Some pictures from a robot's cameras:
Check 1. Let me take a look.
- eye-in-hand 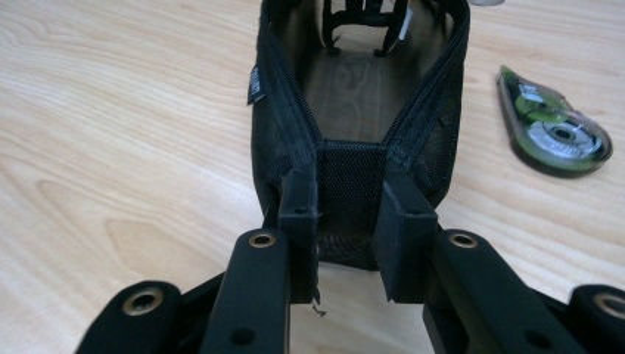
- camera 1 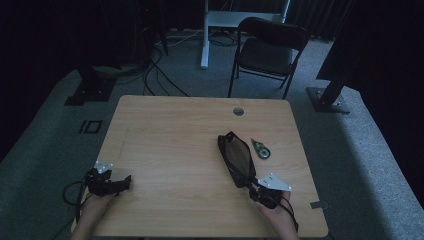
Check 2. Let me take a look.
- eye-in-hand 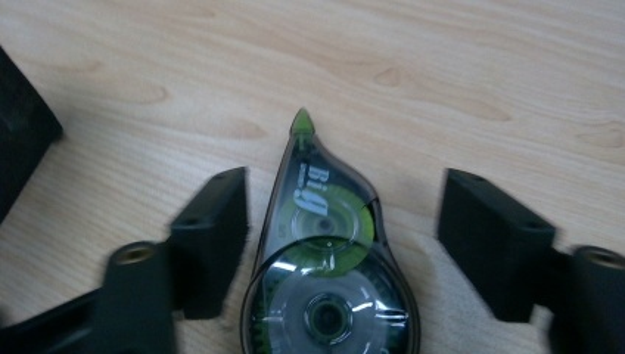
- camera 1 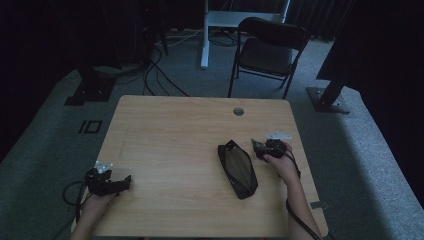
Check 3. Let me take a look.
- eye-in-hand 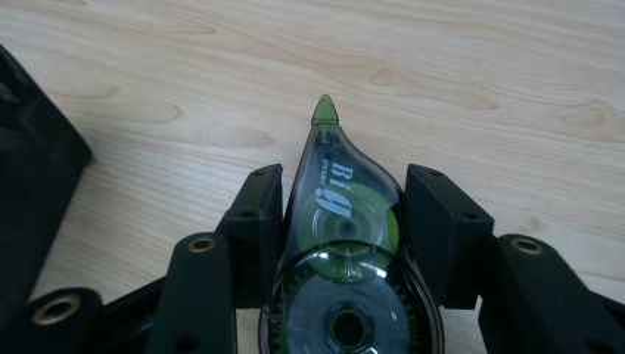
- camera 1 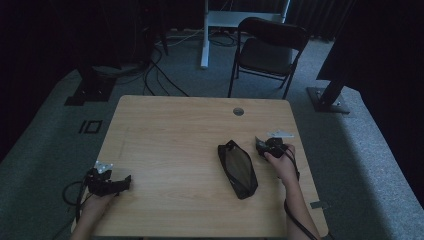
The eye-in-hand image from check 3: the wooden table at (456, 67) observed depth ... 17.3 cm
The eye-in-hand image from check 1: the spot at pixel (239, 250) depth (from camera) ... 6.9 cm
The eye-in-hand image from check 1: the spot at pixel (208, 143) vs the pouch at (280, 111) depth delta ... 10.2 cm
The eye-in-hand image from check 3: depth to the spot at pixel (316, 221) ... 8.2 cm
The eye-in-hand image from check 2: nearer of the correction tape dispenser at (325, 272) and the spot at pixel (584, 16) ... the correction tape dispenser at (325, 272)
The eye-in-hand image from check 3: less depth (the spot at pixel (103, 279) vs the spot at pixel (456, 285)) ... the spot at pixel (456, 285)
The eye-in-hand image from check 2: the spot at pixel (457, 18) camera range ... 18.7 cm
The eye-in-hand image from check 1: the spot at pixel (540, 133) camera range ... 18.9 cm
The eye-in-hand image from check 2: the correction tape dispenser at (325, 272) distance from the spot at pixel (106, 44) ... 16.3 cm
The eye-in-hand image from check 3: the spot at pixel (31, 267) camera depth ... 11.7 cm
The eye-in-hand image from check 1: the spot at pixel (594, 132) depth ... 18.7 cm
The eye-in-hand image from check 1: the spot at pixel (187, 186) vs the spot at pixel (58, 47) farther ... the spot at pixel (58, 47)
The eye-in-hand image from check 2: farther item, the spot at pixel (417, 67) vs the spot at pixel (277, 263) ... the spot at pixel (417, 67)
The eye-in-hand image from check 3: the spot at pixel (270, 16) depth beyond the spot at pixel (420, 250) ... 11.4 cm
